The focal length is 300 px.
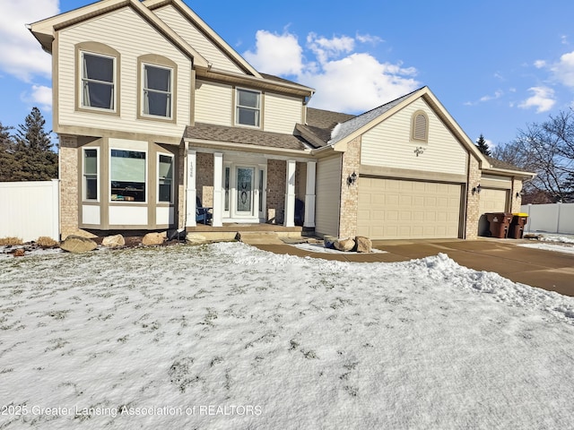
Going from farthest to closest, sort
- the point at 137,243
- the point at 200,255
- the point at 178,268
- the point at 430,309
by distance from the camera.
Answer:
the point at 137,243 > the point at 200,255 > the point at 178,268 > the point at 430,309

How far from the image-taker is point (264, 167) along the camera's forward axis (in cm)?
1205

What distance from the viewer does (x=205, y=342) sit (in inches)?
117

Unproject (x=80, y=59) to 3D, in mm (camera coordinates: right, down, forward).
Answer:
(-6136, -4619, 8977)

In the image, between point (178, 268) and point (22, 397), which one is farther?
point (178, 268)

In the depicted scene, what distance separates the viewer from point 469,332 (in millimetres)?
3336

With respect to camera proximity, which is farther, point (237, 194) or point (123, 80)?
point (237, 194)

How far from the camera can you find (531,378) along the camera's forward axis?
2.52 m

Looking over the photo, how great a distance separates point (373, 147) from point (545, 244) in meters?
7.50

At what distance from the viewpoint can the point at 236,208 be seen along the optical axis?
1186cm

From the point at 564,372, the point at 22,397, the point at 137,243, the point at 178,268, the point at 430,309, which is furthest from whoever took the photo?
the point at 137,243

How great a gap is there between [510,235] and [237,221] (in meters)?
11.9

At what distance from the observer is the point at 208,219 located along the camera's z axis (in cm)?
1119

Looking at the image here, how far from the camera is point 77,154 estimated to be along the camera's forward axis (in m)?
9.31

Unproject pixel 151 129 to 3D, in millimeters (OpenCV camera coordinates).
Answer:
(-4387, -2766, 9766)

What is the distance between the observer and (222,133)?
10.5 metres

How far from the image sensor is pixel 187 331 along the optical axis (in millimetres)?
3223

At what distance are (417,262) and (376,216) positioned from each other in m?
4.26

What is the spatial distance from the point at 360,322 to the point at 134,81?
32.6 feet

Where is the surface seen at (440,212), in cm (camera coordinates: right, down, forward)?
(612, -9, 1202)

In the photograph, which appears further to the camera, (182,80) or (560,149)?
(560,149)

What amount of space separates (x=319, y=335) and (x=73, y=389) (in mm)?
2147

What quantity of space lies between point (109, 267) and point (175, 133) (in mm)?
5527
